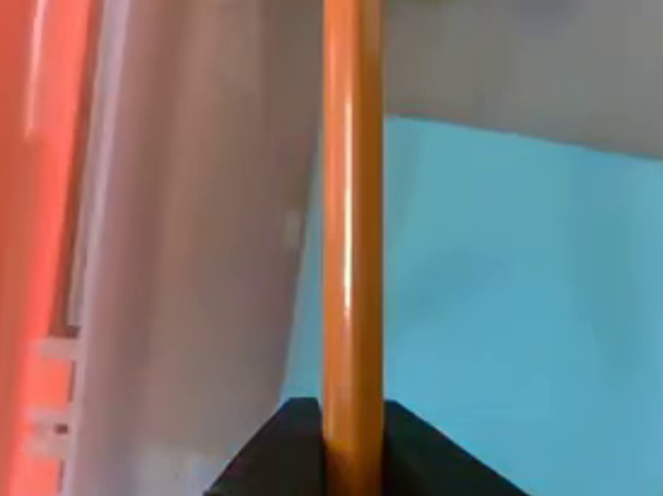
Query: Given the orange pencil at (350, 150) and the spot at pixel (625, 6), return the one farther from the camera.
Result: the spot at pixel (625, 6)
Query: Could you work out the distance between the spot at pixel (521, 30) and the orange pencil at (350, 150)? (Unit: cm)
Result: approximately 7.4 cm
Query: From this vantage point, how far off is the spot at pixel (56, 352)? (Unit: cm)
Result: approximately 13.7 cm
Query: What depth would a depth sensor at the camera report for the spot at pixel (471, 316)? (Unit: cm)
Result: approximately 13.8 cm
Query: What's the camera's distance to the spot at pixel (47, 152)? (Unit: cm)
Result: approximately 13.5 cm
